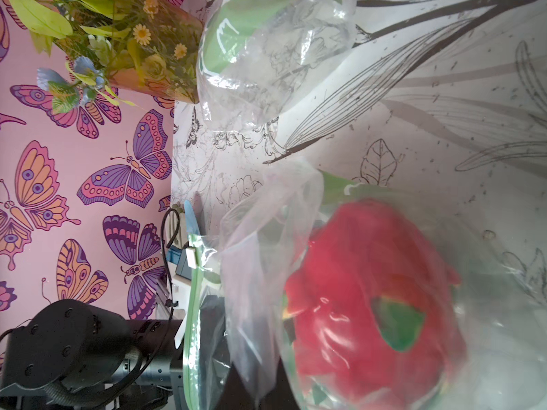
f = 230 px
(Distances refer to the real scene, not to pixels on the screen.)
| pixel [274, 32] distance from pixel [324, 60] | 6.7 cm |
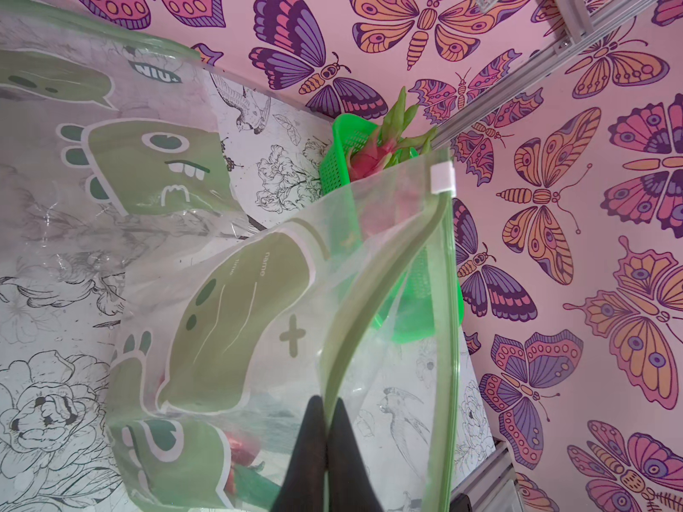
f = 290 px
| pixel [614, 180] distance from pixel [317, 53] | 59.3 cm |
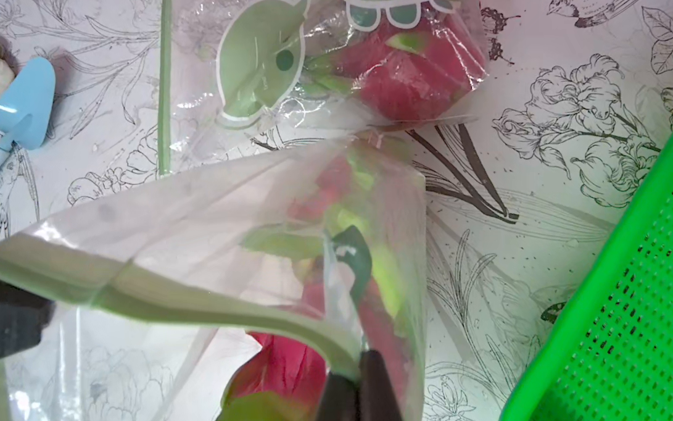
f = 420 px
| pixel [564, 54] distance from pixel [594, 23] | 4.4 cm |
